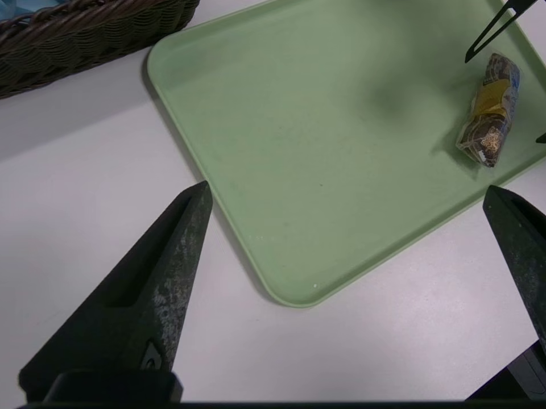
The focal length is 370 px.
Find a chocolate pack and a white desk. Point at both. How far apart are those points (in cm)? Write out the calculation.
Chocolate pack: at (490, 110), depth ≈ 34.6 cm
White desk: at (69, 147), depth ≈ 30.2 cm
Offset across the image ≈ 37.3 cm
Depth offset = 34.6 − 30.2 = 4.4 cm
Distance = √(offset across the image² + depth offset²) = √(37.3² + 4.4²) = 37.6 cm
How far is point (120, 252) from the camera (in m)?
0.292
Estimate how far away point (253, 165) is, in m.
0.325
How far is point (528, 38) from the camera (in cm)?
42.4
